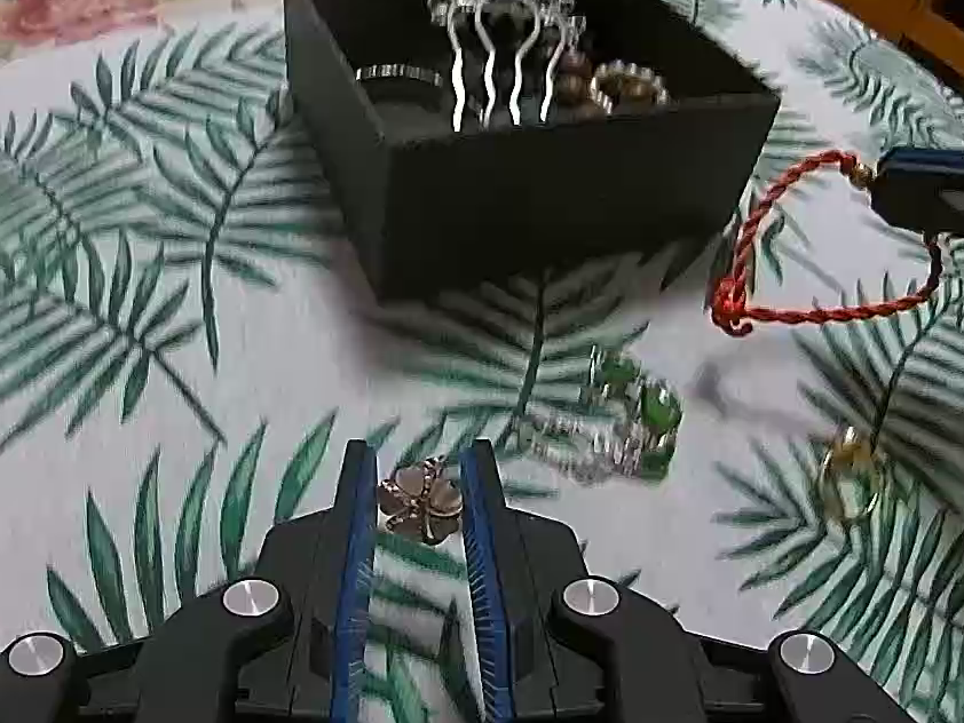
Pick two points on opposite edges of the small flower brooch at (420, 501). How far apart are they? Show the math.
Real size ≈ 1.6 cm
Edges: (409, 465), (435, 545)
Size in pixels = √((435 - 409)² + (545 - 465)²) = 84 px
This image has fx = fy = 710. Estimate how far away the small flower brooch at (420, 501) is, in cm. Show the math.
Distance from the camera = focal length · real size / size in pixels = 710 · 1.6 / 84 = 13.5 cm
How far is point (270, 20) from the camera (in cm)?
30.8
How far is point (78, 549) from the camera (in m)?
0.139
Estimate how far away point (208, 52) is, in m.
0.287
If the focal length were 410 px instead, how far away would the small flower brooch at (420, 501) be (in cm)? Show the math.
Distance from the camera = focal length · real size / size in pixels = 410 · 1.6 / 84 = 7.8 cm
